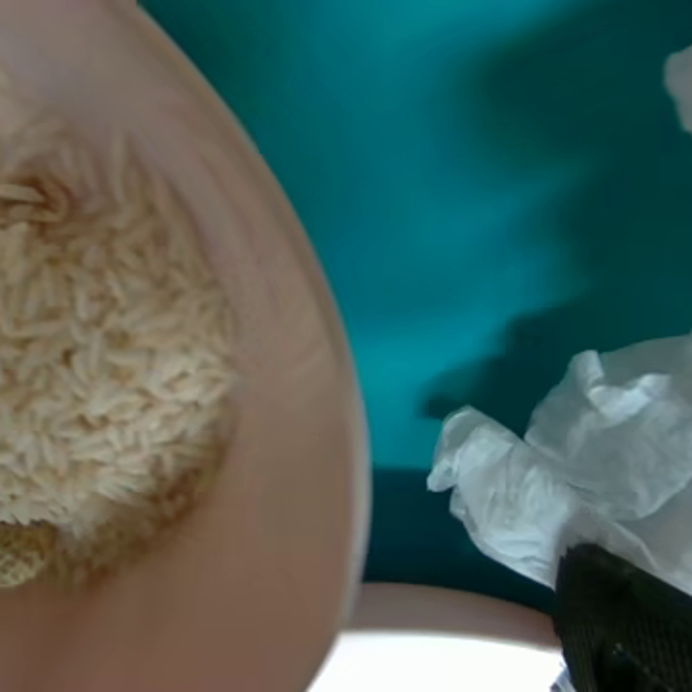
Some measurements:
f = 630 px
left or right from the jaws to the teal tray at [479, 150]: right
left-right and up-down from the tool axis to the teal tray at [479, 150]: 33 mm to the right, 58 mm up
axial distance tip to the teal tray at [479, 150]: 24 mm
